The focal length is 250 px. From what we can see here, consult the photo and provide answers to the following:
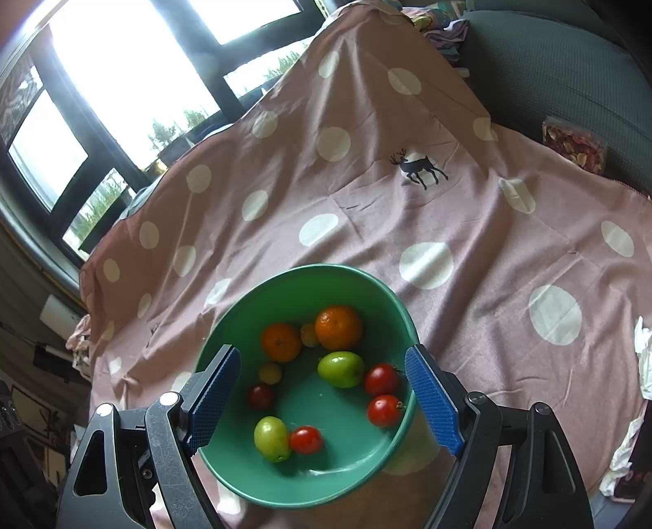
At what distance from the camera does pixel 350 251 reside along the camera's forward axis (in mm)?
329

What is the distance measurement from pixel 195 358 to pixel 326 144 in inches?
17.20

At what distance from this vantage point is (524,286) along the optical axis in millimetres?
203

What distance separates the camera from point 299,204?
457 millimetres

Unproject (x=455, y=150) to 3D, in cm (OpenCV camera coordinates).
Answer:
(21.6, -19.5, 35.5)

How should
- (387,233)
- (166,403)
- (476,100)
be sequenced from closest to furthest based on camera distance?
1. (166,403)
2. (387,233)
3. (476,100)

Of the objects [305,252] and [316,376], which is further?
[305,252]

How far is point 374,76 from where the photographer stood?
0.368 m

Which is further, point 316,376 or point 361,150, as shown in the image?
point 361,150

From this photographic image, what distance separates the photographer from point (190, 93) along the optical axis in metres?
0.886

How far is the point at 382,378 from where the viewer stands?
187 millimetres

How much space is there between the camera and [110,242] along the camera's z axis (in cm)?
51.6

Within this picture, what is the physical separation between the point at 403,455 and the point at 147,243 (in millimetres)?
678

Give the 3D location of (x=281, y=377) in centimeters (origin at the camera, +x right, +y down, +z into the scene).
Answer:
(-4.8, 11.9, 24.7)

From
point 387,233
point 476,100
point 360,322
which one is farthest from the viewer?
point 476,100

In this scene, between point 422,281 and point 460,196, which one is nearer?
point 422,281

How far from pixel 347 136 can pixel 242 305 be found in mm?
360

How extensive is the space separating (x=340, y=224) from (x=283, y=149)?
25.0 cm

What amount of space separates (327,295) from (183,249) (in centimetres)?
41.9

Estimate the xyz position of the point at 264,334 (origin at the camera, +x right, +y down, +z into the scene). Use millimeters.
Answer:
(-65, 73, 253)

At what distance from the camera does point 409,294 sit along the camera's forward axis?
25.5 centimetres

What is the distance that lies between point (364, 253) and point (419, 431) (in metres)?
0.213

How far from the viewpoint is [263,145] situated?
0.496 metres
